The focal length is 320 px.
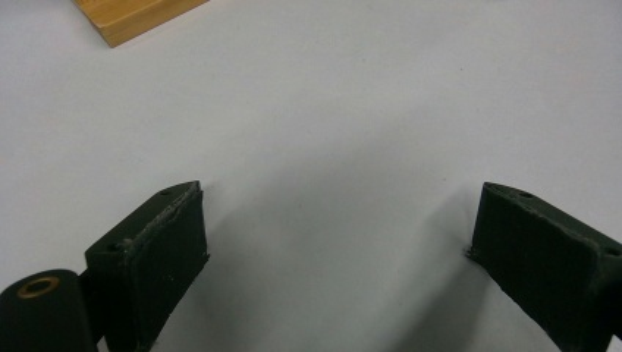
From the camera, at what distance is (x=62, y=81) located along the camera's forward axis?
13.8 centimetres

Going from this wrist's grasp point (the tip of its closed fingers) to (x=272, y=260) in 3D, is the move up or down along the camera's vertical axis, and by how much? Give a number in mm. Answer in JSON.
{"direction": "down", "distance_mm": 21}

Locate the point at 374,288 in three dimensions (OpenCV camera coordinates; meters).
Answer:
(0.020, 0.036, 0.102)

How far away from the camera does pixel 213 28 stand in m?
0.154

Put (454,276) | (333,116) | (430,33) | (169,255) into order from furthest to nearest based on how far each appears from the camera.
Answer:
(430,33) → (333,116) → (454,276) → (169,255)

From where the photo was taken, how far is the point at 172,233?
0.237 feet

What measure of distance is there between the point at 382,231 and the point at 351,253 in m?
0.013

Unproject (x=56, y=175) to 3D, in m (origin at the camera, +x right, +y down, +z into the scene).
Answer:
(-0.096, 0.000, 0.119)

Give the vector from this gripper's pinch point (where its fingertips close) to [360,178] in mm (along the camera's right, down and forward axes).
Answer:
(9, -7, 6)

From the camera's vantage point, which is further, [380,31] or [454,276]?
[380,31]

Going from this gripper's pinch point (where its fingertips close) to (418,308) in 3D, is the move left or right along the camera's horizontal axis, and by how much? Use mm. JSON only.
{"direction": "right", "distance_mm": 24}

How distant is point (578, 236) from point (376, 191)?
63 millimetres

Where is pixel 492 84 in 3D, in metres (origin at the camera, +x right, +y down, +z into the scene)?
(0.080, -0.041, 0.140)

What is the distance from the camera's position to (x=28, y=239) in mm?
109

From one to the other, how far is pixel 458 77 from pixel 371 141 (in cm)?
5.4

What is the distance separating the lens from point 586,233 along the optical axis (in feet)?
0.202

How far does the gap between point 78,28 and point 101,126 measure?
0.062 meters

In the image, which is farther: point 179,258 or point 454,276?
point 454,276

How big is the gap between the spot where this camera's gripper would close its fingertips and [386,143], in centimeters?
3.2

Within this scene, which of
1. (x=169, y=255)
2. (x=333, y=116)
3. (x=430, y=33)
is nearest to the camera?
(x=169, y=255)

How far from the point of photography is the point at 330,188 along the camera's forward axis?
4.64 inches

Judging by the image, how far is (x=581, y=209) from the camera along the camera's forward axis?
0.114m

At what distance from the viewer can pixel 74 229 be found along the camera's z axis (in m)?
0.110

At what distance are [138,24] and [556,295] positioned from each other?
18.0 centimetres

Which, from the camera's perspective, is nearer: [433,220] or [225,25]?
[433,220]

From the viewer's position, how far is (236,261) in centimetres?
10.6

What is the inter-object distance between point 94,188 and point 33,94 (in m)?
0.058
